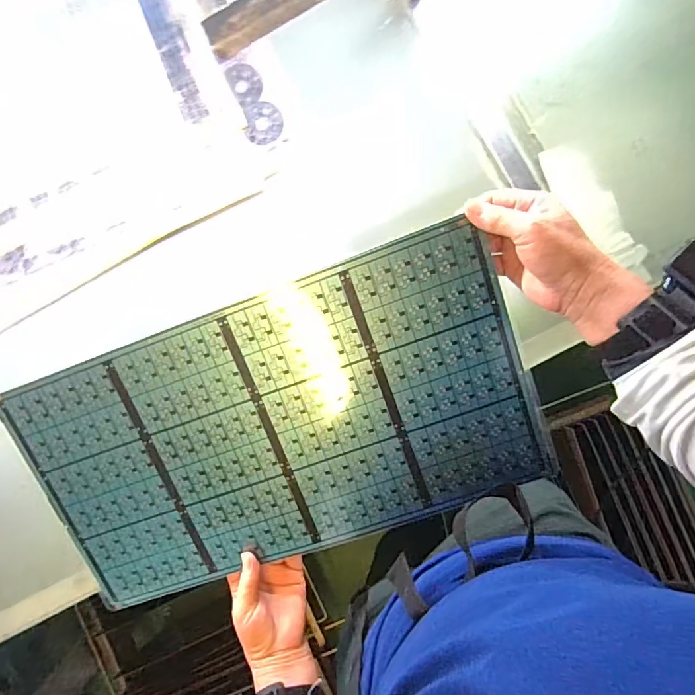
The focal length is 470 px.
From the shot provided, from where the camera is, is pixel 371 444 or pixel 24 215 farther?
pixel 24 215

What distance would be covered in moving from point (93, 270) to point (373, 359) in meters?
0.421

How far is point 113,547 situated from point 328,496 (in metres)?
0.256

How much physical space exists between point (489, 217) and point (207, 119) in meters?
0.426

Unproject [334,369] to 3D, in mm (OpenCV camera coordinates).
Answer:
(-13, 23, 469)

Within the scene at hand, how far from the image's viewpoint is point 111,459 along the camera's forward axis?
1.618 feet

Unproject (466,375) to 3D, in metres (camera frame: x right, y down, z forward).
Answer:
(0.119, 0.029, 0.472)

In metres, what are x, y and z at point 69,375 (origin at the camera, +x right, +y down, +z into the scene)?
(-0.285, 0.029, 0.470)

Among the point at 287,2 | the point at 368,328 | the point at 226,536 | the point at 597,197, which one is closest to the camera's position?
the point at 287,2

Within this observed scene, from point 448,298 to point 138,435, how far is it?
350 mm

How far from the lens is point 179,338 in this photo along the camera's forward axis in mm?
463

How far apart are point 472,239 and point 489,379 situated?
139mm

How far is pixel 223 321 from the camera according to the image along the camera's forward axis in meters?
0.458

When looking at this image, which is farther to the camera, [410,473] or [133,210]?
[133,210]

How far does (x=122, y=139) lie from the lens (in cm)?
62.8

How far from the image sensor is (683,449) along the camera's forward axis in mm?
359

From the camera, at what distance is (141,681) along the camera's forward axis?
3.875ft

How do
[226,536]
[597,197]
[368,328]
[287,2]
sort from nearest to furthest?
[287,2], [368,328], [226,536], [597,197]

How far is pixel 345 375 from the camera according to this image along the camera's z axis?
0.470 m

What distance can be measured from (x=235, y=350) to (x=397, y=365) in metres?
0.163

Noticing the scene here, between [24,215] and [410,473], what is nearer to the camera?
[410,473]

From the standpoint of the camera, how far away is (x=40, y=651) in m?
0.992

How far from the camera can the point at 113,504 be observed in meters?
0.505
